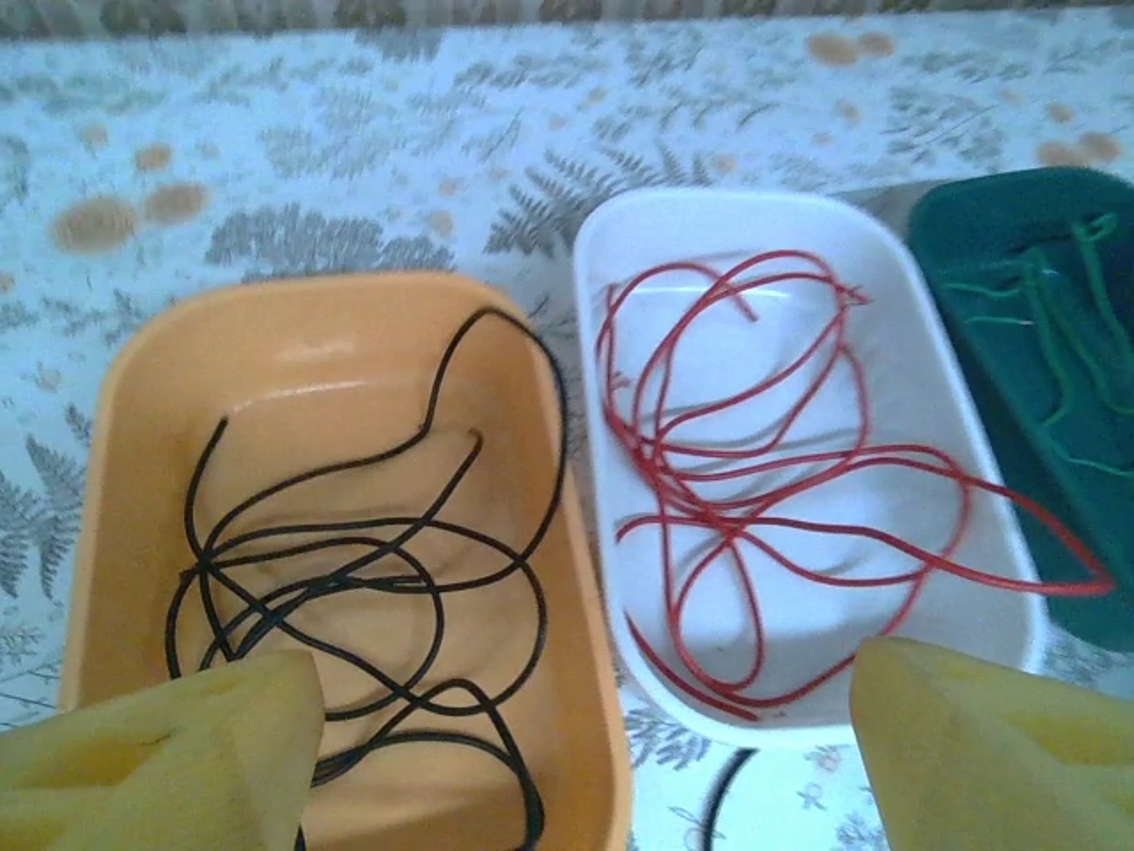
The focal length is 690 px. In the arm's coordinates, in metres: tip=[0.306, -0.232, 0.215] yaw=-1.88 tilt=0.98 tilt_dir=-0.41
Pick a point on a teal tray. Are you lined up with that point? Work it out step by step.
Teal tray: at (955, 211)
Going straight down, the gripper lands at: (512, 770)
Error right in the image: about 0.223 m
Error up in the image: about 0.261 m
Image right, in the arm's axes = (cos(yaw), sin(yaw)) = (cos(-1.88), sin(-1.88)) = (-0.304, -0.953)
Image up, in the arm's axes = (-sin(yaw), cos(yaw)) = (0.953, -0.304)
Move = error right * image right + error up * image up = 0.223 * (-0.304, -0.953) + 0.261 * (0.953, -0.304) = (0.181, -0.292) m
New position = tip + move = (0.306, -0.232) + (0.181, -0.292) = (0.487, -0.524) m
Distance to move = sqrt(0.181^2 + (-0.292)^2) = 0.344 m
Lined up (within 0.02 m)? 0.344 >= 0.02, so no
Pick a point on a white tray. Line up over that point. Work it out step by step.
White tray: at (709, 229)
Going straight down, the gripper lands at: (512, 770)
Error right in the image: about 0.088 m
Error up in the image: about 0.242 m
Image right, in the arm's axes = (cos(yaw), sin(yaw)) = (cos(-1.88), sin(-1.88)) = (-0.304, -0.953)
Image up, in the arm's axes = (-sin(yaw), cos(yaw)) = (0.953, -0.304)
Move = error right * image right + error up * image up = 0.088 * (-0.304, -0.953) + 0.242 * (0.953, -0.304) = (0.204, -0.157) m
New position = tip + move = (0.306, -0.232) + (0.204, -0.157) = (0.510, -0.389) m
Distance to move = sqrt(0.204^2 + (-0.157)^2) = 0.257 m
Lined up already (within 0.02 m)? 0.257 >= 0.02, so no
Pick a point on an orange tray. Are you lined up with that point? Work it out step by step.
Orange tray: at (133, 399)
Going straight down, the gripper lands at: (512, 770)
Error right in the image: about -0.147 m
Error up in the image: about 0.120 m
Image right, in the arm's axes = (cos(yaw), sin(yaw)) = (cos(-1.88), sin(-1.88)) = (-0.304, -0.953)
Image up, in the arm's axes = (-sin(yaw), cos(yaw)) = (0.953, -0.304)
Move = error right * image right + error up * image up = -0.147 * (-0.304, -0.953) + 0.120 * (0.953, -0.304) = (0.159, 0.104) m
New position = tip + move = (0.306, -0.232) + (0.159, 0.104) = (0.465, -0.128) m
Distance to move = sqrt(0.159^2 + 0.104^2) = 0.190 m
Lined up (within 0.02 m)? 0.190 >= 0.02, so no
